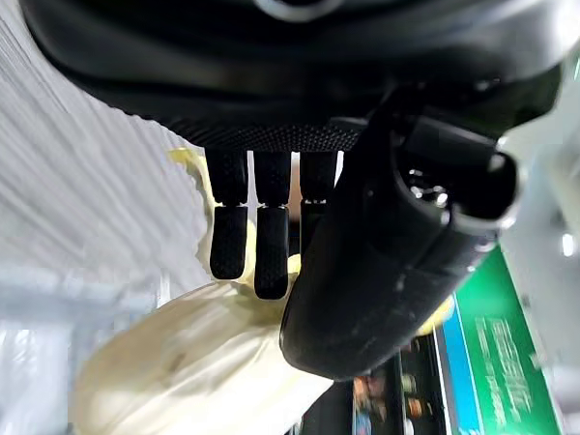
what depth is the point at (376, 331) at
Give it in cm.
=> That's 6.8 centimetres.
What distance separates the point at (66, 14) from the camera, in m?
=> Roughly 0.048 metres from the viewpoint.
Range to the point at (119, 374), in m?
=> It's roughly 0.107 metres from the lens.
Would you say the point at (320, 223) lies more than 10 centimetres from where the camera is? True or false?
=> false
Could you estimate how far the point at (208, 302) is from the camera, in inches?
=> The depth is 4.9 inches.
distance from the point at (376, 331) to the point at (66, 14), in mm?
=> The distance is about 83 millimetres.
